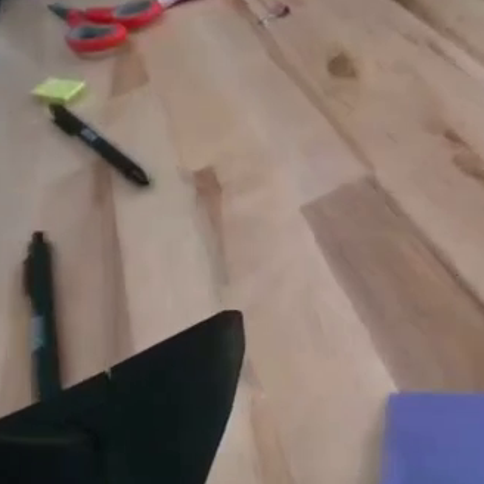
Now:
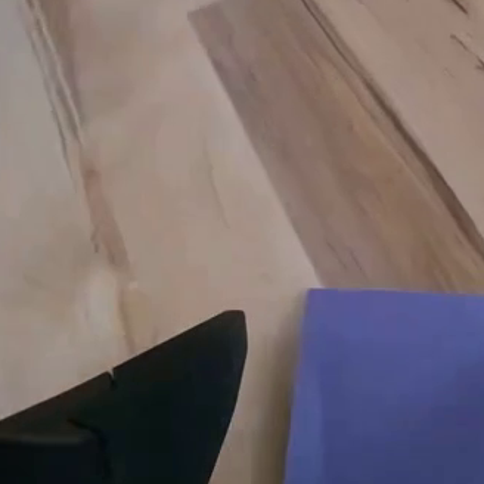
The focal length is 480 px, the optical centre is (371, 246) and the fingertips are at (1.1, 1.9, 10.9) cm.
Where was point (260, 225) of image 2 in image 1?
[353, 349]
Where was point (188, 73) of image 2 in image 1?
[299, 246]
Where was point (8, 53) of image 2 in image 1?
[182, 238]
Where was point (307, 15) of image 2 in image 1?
[382, 203]
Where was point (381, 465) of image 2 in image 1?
out of view
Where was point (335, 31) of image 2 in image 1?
[402, 212]
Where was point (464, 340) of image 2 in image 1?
out of view
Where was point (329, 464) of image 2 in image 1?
out of view
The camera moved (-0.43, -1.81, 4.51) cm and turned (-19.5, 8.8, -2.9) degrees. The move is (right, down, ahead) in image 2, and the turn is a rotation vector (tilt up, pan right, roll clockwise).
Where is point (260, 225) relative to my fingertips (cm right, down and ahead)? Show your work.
Same point in image 1: (353, 349)
Lens distortion: small
With the camera's turn undone = (353, 349) rotated by (19.5, -8.8, 2.9) degrees = (277, 181)
Parallax in y = 181 - 225 = -44 px
Pixels from centre = 181 - 246 = -65 px
Depth = (focal length * move down - pixels from centre * move ahead) / parallax = (480 * (-1.81) - (-65) * 4.51) / (-44) = (-868.8 - (-293.15)) / (-44) = -575.65 / (-44) = 13.1 cm
Right of the camera = (x - centre x) * depth / focal length = (260 - 371) * 13.1 / 480 = -3.0 cm
Down from the camera = (y - centre y) * depth / focal length = (225 - 246) * 13.1 / 480 = -0.6 cm
From the fingertips = (right, down, depth) - fingertips = (-3.0, -0.6, 13.1) - (1.1, 1.9, 10.9) = (-4.1, -2.5, 2.2) cm
Between the fingers? no
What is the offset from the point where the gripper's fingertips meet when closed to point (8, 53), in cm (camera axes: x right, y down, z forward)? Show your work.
Same point in image 1: (182, 238)
Lens distortion: small
With the camera's turn undone = (182, 238) rotated by (19.5, -8.8, 2.9) degrees = (77, 45)
Parallax in x = 77 - 8 = 69 px
Pixels from centre = 77 - 371 = -294 px
Depth = (focal length * move right - pixels from centre * move ahead) / parallax = (480 * (-0.43) - (-294) * 4.51) / 69 = (-206.4 - (-1325.94)) / 69 = 1119.54 / 69 = 16.2 cm
Right of the camera ~ -12.5 cm
Down from the camera ~ -6.6 cm
From the fingertips = (right, down, depth) - fingertips = (-12.5, -6.6, 16.2) - (1.1, 1.9, 10.9) = (-13.6, -8.5, 5.3) cm
Between the fingers? no
